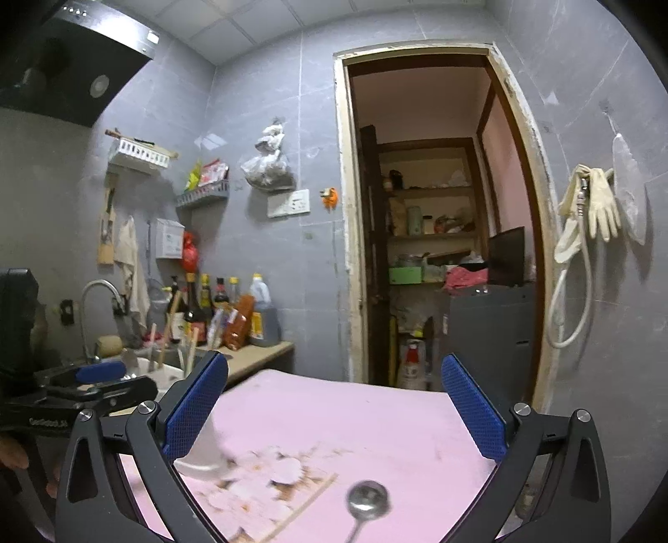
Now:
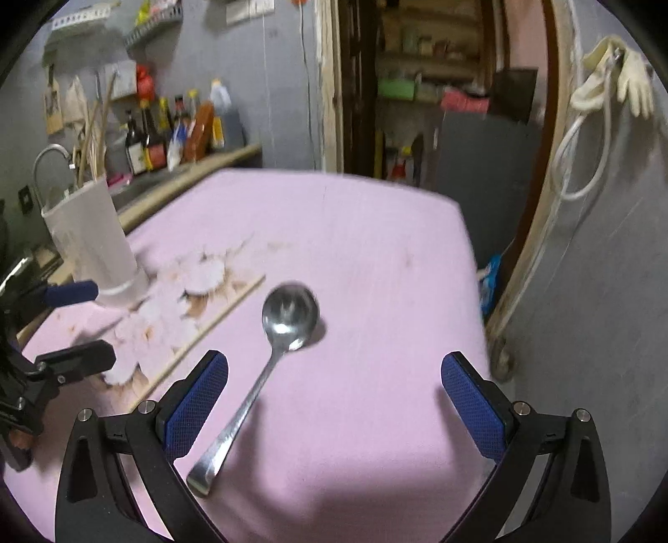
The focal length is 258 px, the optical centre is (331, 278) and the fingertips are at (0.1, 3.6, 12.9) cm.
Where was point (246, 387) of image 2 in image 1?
out of view
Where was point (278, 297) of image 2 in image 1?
[361, 490]
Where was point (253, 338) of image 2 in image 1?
[338, 516]
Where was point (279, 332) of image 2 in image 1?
[364, 510]
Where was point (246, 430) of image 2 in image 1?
out of view
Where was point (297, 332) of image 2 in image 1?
[375, 509]
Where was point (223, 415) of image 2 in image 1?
out of view
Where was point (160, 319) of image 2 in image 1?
[253, 498]
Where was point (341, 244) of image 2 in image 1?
[390, 448]
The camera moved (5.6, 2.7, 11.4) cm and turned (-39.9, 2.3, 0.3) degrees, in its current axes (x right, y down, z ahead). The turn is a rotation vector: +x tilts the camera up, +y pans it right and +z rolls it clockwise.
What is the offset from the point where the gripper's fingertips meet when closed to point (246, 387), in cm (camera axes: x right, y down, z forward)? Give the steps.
Same point in image 1: out of view, so can't triangulate
Depth by eye ≈ 14.7 cm
Right of the camera ≈ -5.4 cm
Down from the camera ≈ 6.9 cm
From the fingertips = (right, down, depth) − fingertips = (-5.4, 6.9, 14.7) − (0.1, 3.6, 12.9) = (-5.5, 3.3, 1.8) cm
If I closed now, would that point be between the fingertips? no
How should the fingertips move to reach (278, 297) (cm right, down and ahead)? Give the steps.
Same point in image 1: (361, 490)
Lens distortion: too large to triangulate
Depth by eye ≈ 17.0 cm
Right of the camera = (x − centre x) × depth / focal length = (278 − 331) × 17.0 / 258 = -3.5 cm
Down from the camera = (y − centre y) × depth / focal length = (297 − 278) × 17.0 / 258 = 1.3 cm
From the fingertips = (right, down, depth) − fingertips = (-3.5, 1.3, 17.0) − (0.1, 3.6, 12.9) = (-3.6, -2.3, 4.1) cm
If I closed now, would that point be between the fingertips? no
